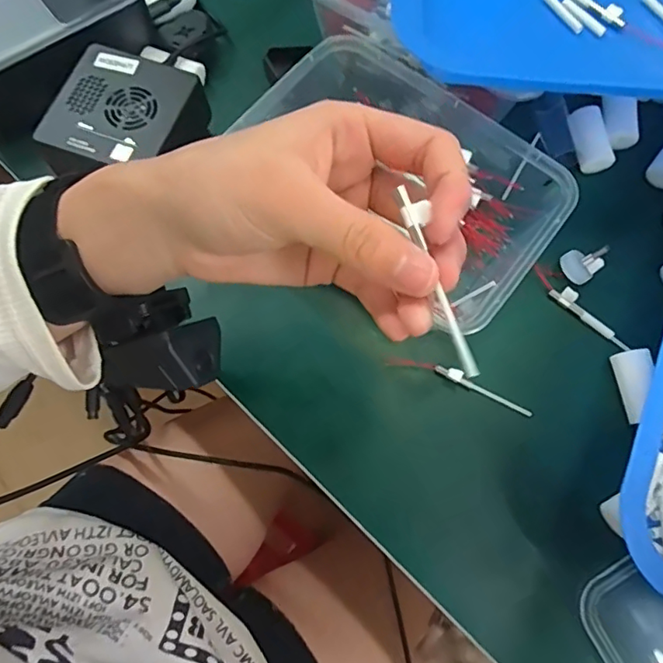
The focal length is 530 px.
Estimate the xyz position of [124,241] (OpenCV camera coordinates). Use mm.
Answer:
(-79, -34, 201)

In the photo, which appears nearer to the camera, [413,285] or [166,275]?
[413,285]

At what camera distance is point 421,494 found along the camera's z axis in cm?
31.4

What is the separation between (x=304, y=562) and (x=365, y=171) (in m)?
0.476

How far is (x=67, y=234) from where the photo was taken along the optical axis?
0.207 m

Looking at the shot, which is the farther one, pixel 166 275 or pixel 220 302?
pixel 220 302

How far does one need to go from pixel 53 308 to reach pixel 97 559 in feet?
0.912

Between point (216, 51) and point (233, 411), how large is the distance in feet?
1.107

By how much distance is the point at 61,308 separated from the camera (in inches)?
8.72

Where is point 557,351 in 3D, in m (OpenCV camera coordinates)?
(0.137, 0.012, 0.318)

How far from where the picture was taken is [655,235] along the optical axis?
0.344 metres

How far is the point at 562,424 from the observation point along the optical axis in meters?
0.302

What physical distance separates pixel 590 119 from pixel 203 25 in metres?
0.270

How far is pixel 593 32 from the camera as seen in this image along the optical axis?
0.308 m

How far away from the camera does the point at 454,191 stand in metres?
0.169

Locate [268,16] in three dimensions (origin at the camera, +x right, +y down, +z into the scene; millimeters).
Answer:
(-48, -237, 398)

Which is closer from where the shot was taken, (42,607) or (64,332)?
(64,332)

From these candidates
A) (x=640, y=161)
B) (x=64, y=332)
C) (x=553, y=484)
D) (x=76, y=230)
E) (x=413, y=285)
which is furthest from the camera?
(x=640, y=161)

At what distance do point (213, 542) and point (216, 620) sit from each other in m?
0.089

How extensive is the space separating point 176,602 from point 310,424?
20.0cm

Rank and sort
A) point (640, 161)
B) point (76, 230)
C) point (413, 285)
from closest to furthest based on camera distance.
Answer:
1. point (413, 285)
2. point (76, 230)
3. point (640, 161)

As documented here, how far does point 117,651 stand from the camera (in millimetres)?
347

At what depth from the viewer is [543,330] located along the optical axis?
12.70 inches
